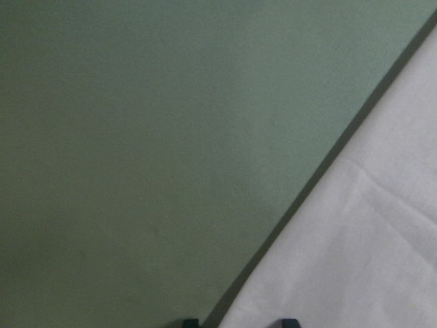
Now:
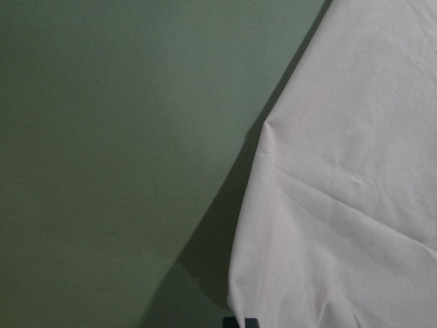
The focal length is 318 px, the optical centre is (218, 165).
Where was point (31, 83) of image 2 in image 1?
[83, 31]
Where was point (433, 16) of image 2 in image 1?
out of view
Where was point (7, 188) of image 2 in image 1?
[36, 154]
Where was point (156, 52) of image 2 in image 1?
[239, 14]
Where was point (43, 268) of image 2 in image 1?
[61, 258]
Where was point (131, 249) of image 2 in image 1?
[172, 254]
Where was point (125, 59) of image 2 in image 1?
[200, 17]
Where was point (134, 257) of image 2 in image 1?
[174, 264]
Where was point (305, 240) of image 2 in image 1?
[398, 280]
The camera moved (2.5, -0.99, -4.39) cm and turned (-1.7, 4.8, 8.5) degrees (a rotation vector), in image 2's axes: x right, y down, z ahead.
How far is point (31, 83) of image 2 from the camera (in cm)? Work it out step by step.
Match in image 1: (83, 31)
Lens distortion: small
Corrected for the turn = (83, 31) rotated by (1.7, -4.8, -8.5) degrees = (28, 38)
Disparity in y = 38 - 83 = -45 px
Pixels from centre = 38 - 165 = -127 px
Depth = (focal length × move down - pixels from centre × move ahead) / disparity = (318 × (-0.99) - (-127) × (-4.39)) / (-45) = (-314.82 - 557.53) / (-45) = -872.35 / (-45) = 19.4 cm
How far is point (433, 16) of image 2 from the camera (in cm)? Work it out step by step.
Match in image 1: out of view, so can't triangulate
Estimated depth ≈ 22.8 cm
